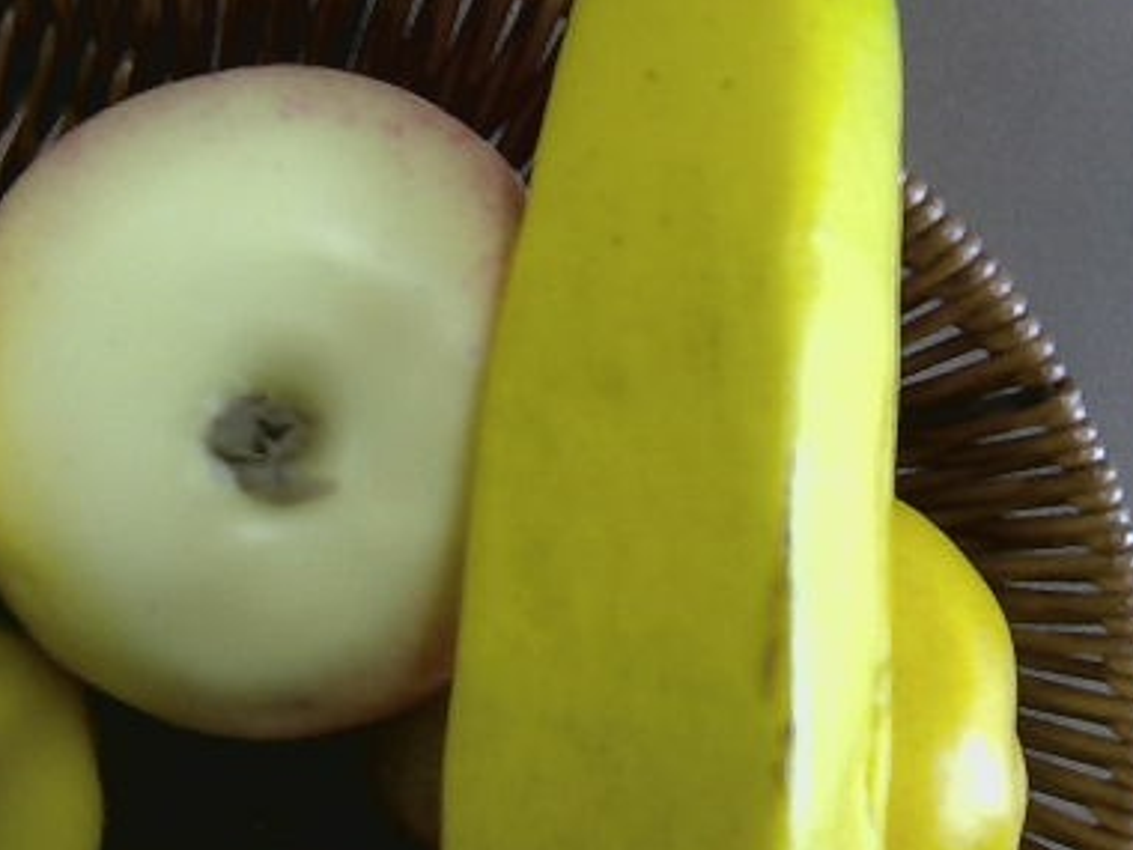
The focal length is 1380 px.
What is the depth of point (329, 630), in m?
0.14
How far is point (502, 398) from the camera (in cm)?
13.5
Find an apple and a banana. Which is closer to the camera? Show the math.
Apple: at (222, 308), depth ≈ 14.0 cm
Banana: at (666, 747), depth ≈ 11.7 cm
Comparison: 11.7 < 14.0
Closer to the camera: banana
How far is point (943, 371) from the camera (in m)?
0.19
